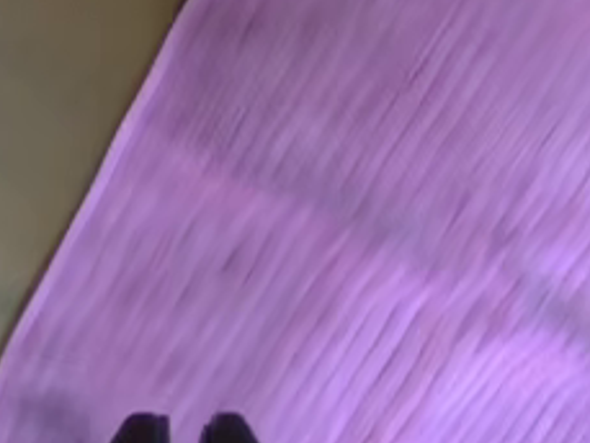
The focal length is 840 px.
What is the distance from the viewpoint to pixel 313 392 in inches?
11.06

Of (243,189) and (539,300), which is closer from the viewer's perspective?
(243,189)

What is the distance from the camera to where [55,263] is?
0.23 m

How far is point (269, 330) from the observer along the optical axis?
0.877ft

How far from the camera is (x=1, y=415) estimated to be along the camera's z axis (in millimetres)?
245

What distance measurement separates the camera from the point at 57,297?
0.783 feet

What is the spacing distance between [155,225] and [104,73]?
48 mm

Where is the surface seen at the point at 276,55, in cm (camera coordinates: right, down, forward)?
(-0.6, -4.8, 23.8)

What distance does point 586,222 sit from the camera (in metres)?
0.30

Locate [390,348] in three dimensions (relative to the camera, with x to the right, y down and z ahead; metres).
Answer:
(0.030, 0.041, 0.286)

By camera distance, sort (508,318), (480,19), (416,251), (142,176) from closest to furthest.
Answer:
(142,176)
(480,19)
(416,251)
(508,318)

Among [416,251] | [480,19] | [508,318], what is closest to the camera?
[480,19]

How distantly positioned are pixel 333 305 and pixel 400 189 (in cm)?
4.2

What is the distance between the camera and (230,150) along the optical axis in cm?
24.3

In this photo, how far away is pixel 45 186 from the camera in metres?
0.23

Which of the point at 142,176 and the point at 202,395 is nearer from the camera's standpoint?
the point at 142,176

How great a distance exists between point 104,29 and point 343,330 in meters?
0.12

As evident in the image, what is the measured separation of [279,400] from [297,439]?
1.7cm

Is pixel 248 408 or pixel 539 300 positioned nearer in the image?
pixel 248 408

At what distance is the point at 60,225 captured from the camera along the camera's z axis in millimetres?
232

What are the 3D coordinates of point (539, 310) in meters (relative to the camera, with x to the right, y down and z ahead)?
(0.082, 0.030, 0.302)

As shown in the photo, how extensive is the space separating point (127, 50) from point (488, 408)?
180 mm

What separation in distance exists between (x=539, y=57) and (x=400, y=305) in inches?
3.52
